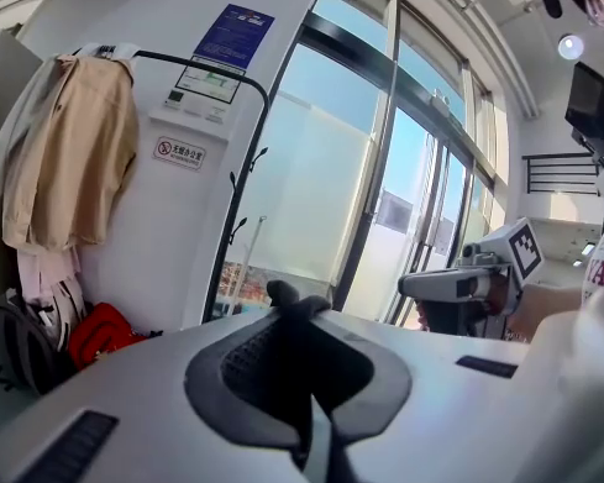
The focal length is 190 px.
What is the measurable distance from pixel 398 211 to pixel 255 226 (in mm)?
1283

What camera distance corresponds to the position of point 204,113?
0.68 metres

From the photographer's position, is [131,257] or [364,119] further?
[364,119]

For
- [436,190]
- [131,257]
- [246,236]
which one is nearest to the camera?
[131,257]

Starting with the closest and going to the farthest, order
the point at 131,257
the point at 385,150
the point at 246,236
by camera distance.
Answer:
the point at 131,257
the point at 246,236
the point at 385,150

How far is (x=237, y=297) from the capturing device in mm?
1402

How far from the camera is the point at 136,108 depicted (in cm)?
55.6

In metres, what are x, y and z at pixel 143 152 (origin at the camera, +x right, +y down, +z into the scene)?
(-0.757, -0.406, 0.652)

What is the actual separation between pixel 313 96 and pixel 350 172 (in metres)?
0.67

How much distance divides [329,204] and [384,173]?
1.934 ft

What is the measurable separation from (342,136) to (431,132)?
1159 mm

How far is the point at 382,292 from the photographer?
1.77 m

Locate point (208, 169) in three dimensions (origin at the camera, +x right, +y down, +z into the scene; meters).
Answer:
(-0.451, -0.337, 0.785)

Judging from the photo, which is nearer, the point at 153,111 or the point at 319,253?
the point at 153,111

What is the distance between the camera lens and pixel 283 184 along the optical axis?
1261 millimetres

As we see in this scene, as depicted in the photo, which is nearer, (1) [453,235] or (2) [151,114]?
(2) [151,114]

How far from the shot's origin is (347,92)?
1.27 metres

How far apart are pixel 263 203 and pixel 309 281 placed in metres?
0.71

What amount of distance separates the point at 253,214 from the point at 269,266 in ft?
1.31

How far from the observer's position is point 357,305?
66.54 inches

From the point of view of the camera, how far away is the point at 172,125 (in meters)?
0.66

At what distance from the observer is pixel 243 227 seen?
1.23 metres

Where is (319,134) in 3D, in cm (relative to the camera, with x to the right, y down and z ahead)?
(14.0, -81.0, 126.6)
